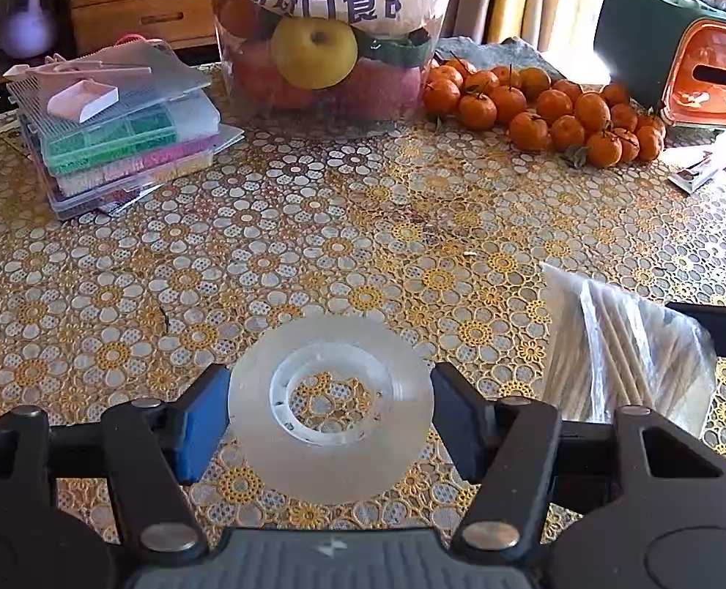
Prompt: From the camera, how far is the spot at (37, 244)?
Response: About 32.5 centimeters.

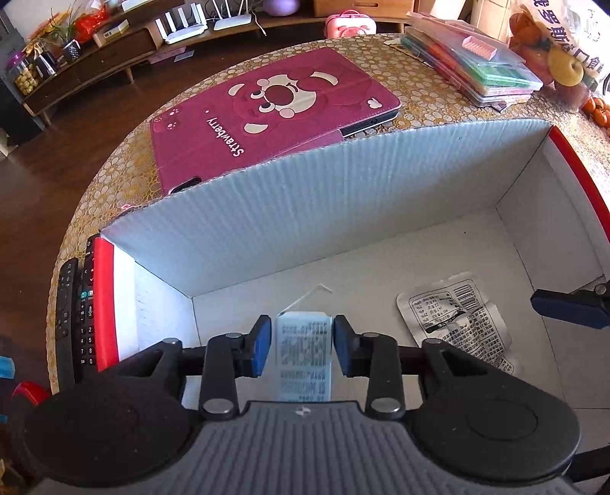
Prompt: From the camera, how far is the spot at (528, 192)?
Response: About 16.3 centimeters.

